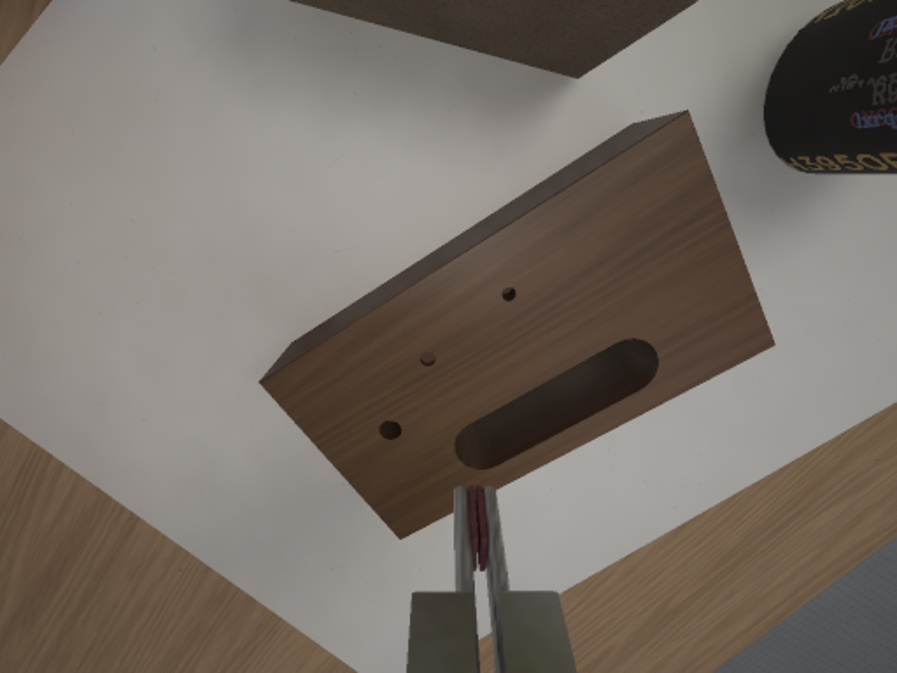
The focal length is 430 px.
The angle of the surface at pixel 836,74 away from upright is 0 degrees.
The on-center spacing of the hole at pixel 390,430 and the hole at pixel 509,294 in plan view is 9 centimetres.
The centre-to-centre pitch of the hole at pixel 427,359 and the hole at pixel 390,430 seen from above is 4 centimetres.
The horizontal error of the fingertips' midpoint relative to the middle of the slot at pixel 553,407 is 5 centimetres.
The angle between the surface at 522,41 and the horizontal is 90 degrees.
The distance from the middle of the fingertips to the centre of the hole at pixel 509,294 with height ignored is 6 centimetres.
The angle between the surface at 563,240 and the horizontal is 0 degrees.
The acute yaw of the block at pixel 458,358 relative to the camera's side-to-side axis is 32 degrees.
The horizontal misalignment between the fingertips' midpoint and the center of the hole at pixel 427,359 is 3 centimetres.
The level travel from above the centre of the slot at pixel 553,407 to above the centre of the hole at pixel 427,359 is 7 centimetres.
